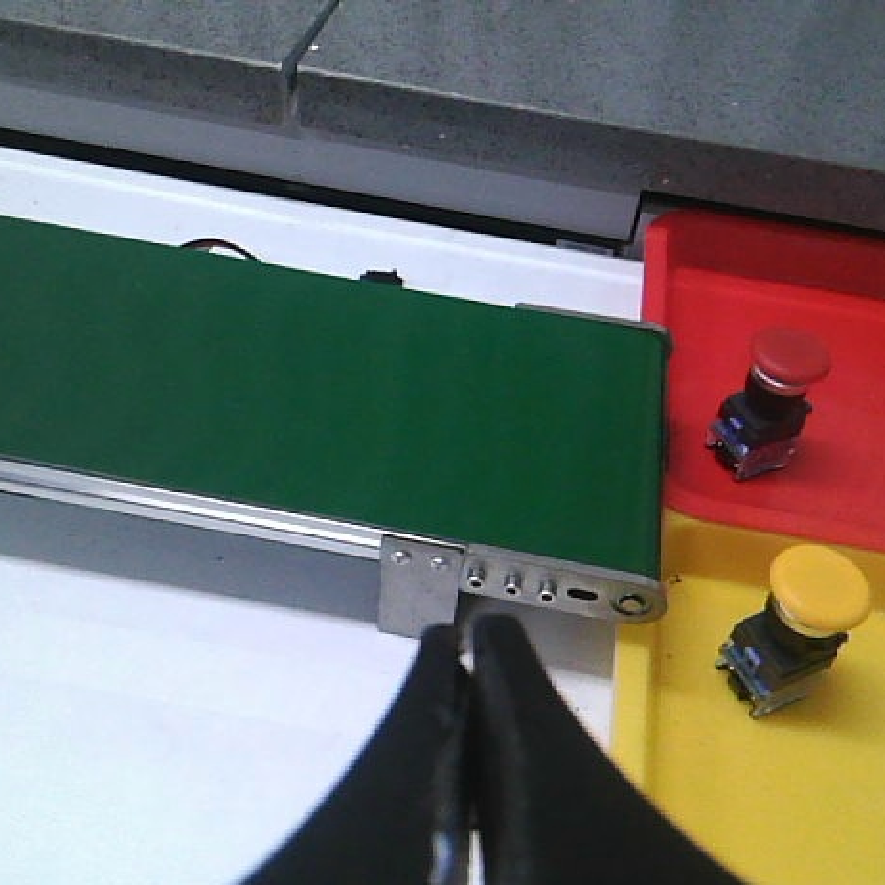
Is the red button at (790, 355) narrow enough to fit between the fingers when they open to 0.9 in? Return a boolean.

false

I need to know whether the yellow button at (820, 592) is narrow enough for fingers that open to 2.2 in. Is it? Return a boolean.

true

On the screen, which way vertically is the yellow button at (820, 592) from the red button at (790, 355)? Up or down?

down

